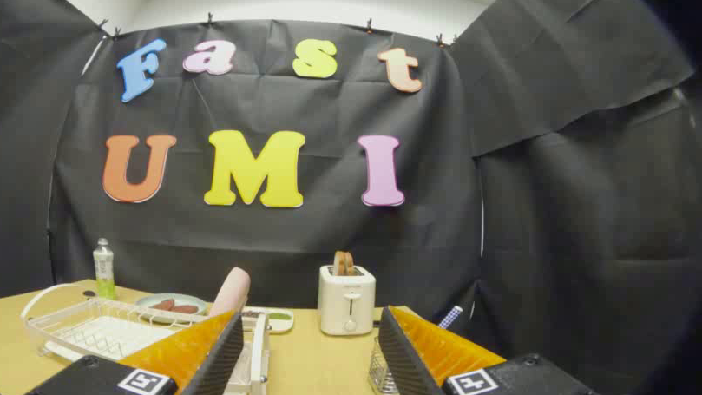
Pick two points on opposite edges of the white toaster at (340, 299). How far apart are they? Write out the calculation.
Physical size ≈ 12.9 cm
Opposite edges: (317, 299), (374, 301)
Size in the image = √((374 - 317)² + (301 - 299)²) = 57 px
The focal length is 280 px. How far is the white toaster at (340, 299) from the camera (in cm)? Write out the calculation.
Distance from the camera = focal length × physical size / size in the image = 280 × 12.9 / 57 = 63.4 cm
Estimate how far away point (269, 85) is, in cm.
102.3
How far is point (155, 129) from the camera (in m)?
0.92
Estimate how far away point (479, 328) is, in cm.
86.5
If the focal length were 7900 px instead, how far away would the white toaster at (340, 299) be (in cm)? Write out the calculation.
Distance from the camera = focal length × physical size / size in the image = 7900 × 12.9 / 57 = 1787.9 cm
